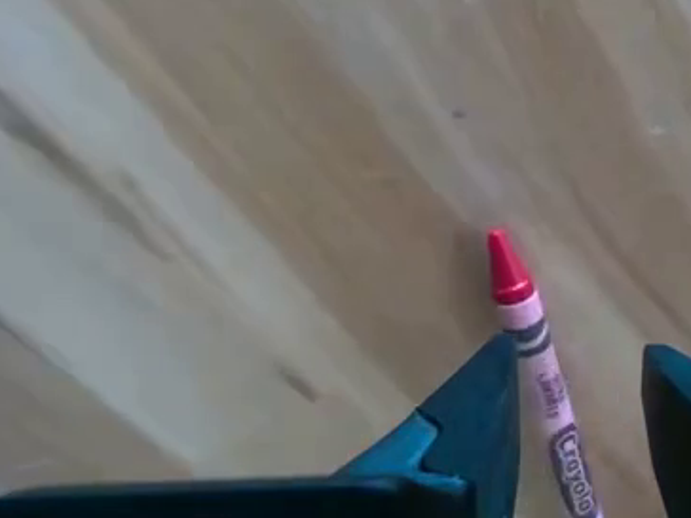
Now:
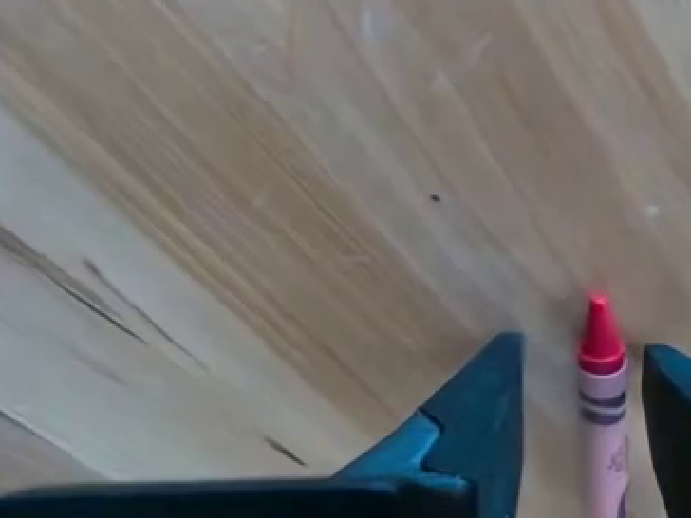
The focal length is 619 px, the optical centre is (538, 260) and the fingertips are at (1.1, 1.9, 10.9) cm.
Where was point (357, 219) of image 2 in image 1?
[383, 135]
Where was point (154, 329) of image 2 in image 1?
[180, 247]
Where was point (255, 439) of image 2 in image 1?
[267, 367]
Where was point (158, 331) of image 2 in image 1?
[183, 249]
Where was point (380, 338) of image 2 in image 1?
[395, 256]
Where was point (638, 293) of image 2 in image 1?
[641, 216]
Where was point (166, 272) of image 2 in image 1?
[197, 187]
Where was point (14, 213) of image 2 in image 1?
[64, 125]
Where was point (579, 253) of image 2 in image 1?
[589, 174]
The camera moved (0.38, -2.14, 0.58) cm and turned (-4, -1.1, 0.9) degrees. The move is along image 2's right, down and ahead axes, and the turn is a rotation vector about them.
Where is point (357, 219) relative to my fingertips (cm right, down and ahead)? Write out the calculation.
In image 1: (383, 135)
Lens distortion: small
With the camera's turn undone = (383, 135) rotated by (4, 1.1, -0.9) degrees = (391, 92)
Disparity in y = 92 - 219 = -127 px
Pixels from centre = 92 - 260 = -168 px
Depth = (focal length · move down - pixels from centre · move ahead) / disparity = (619 · (-2.14) - (-168) · 0.58) / (-127) = (-1324.66 - (-97.44)) / (-127) = -1227.22 / (-127) = 9.7 cm
Right of the camera = (x - centre x) · depth / focal length = (357 - 538) · 9.7 / 619 = -2.8 cm
Down from the camera = (y - centre y) · depth / focal length = (219 - 260) · 9.7 / 619 = -0.6 cm
From the fingertips = (right, down, depth) - fingertips = (-2.8, -0.6, 9.7) - (1.1, 1.9, 10.9) = (-3.9, -2.5, -1.2) cm
Between the fingers? no
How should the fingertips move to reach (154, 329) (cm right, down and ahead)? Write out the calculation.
In image 1: (180, 247)
Lens distortion: small
With the camera's turn undone = (180, 247) rotated by (4, 1.1, -0.9) degrees = (194, 210)
Disparity in y = 210 - 329 = -119 px
Pixels from centre = 210 - 260 = -50 px
Depth = (focal length · move down - pixels from centre · move ahead) / disparity = (619 · (-2.14) - (-50) · 0.58) / (-119) = (-1324.66 - (-29)) / (-119) = -1295.66 / (-119) = 10.9 cm
Right of the camera = (x - centre x) · depth / focal length = (154 - 538) · 10.9 / 619 = -6.8 cm
Down from the camera = (y - centre y) · depth / focal length = (329 - 260) · 10.9 / 619 = 1.2 cm
From the fingertips = (right, down, depth) - fingertips = (-6.8, 1.2, 10.9) - (1.1, 1.9, 10.9) = (-7.9, -0.7, 0.0) cm
Between the fingers? no
